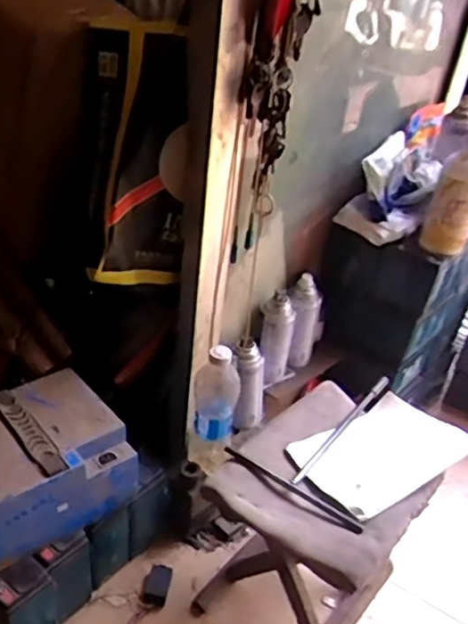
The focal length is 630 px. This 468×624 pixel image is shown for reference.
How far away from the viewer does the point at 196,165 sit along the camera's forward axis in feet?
2.662

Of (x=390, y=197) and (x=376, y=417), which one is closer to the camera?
(x=376, y=417)

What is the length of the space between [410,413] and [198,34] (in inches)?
21.81

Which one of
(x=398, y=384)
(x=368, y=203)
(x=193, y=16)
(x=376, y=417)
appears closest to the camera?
(x=193, y=16)

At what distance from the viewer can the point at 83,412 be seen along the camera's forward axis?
0.834 m

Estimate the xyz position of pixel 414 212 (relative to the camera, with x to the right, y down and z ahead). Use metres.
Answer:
(0.309, -0.161, 1.179)

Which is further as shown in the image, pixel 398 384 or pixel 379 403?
pixel 398 384

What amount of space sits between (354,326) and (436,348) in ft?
0.826

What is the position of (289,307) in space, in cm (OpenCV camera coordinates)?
(8.9, -0.1, 108.0)

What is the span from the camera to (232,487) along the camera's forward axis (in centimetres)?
75.7

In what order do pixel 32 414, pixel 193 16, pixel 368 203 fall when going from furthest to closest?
pixel 368 203 > pixel 32 414 > pixel 193 16

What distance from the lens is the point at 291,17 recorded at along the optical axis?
29.47 inches

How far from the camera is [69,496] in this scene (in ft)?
2.514

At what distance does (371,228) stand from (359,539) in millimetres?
581

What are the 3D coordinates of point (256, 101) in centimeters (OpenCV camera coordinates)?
(2.2, -23.7, 79.3)

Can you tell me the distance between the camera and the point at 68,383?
2.883ft

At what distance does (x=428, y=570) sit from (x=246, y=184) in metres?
0.700

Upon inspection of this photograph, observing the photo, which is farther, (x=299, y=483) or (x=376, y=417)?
(x=376, y=417)

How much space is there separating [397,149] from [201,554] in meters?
0.776

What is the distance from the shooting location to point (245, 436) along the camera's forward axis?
43.06 inches

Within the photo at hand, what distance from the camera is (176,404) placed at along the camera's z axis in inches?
39.17

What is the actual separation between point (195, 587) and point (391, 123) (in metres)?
0.883

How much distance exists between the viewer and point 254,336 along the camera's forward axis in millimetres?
1052
